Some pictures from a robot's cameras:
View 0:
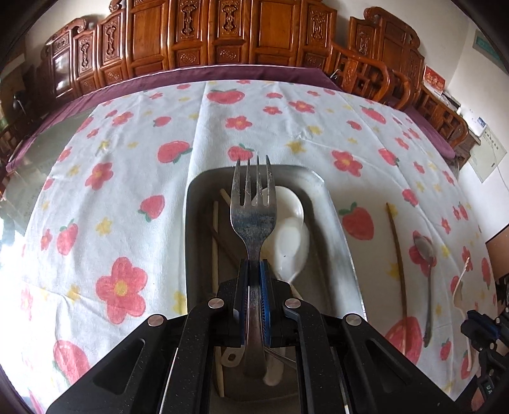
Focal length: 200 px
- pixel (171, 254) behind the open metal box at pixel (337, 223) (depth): 2.9 centimeters
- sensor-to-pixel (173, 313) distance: 15.2 centimeters
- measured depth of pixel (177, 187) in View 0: 22.3 centimeters
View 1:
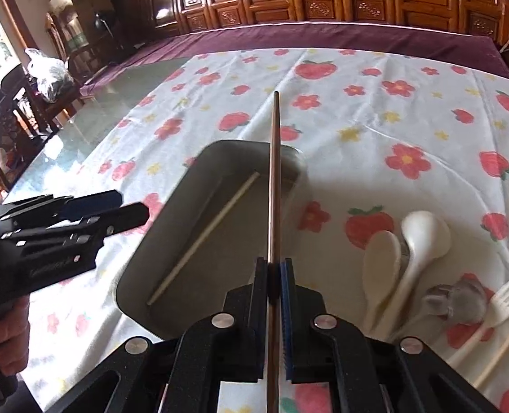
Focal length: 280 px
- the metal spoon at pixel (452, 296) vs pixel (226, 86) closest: the metal spoon at pixel (452, 296)
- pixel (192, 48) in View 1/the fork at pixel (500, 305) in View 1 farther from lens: pixel (192, 48) in View 1
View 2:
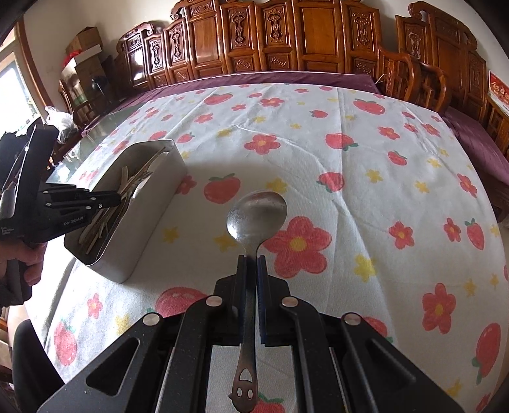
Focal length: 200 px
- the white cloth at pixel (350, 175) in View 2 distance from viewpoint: 24.5 centimeters
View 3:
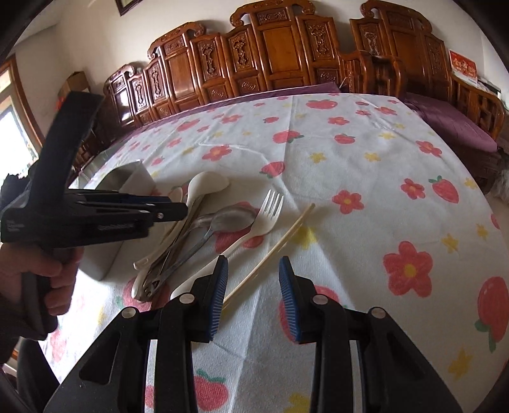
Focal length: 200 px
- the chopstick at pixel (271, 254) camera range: 17.6 centimeters
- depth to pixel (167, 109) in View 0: 32.2 centimeters
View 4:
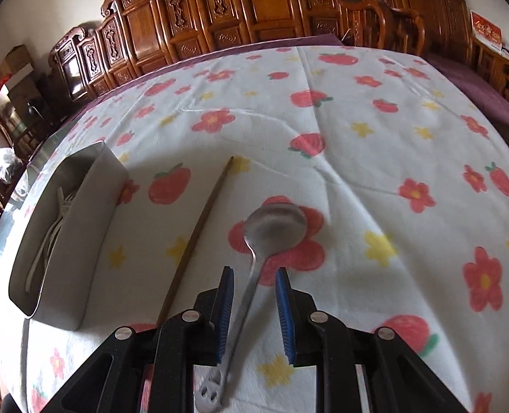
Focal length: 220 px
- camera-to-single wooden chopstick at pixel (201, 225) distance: 17.6 centimeters
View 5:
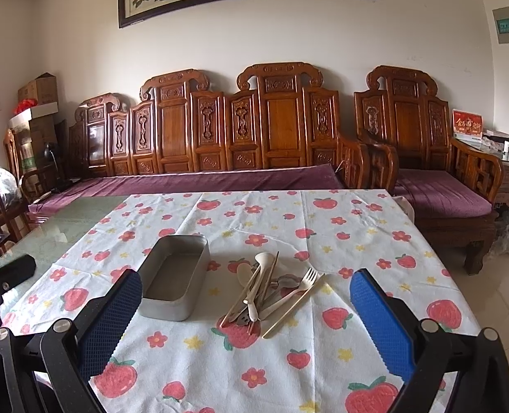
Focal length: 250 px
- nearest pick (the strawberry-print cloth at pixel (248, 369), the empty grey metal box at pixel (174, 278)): the strawberry-print cloth
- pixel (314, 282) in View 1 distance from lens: 23.8 centimeters
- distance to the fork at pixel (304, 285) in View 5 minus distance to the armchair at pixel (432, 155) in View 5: -84.4 centimeters
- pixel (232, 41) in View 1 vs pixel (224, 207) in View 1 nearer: pixel (224, 207) in View 1
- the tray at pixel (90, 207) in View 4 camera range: 17.7 centimeters
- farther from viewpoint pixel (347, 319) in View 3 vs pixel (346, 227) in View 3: pixel (346, 227) in View 3
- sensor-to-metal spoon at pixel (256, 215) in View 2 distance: 13.9 centimeters
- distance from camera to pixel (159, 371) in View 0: 4.6 centimeters
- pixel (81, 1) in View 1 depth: 115.8 centimeters
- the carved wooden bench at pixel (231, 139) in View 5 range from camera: 152.3 centimeters
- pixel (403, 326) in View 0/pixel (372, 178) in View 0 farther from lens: pixel (372, 178) in View 0
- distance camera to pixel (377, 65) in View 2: 72.7 centimeters
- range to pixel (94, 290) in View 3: 19.4 centimeters
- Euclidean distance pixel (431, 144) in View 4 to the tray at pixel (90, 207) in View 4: 36.2 centimeters
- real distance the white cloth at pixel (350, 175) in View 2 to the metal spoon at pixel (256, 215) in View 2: 17.3 centimeters
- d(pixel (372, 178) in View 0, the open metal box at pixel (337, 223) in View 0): 17.3 centimeters
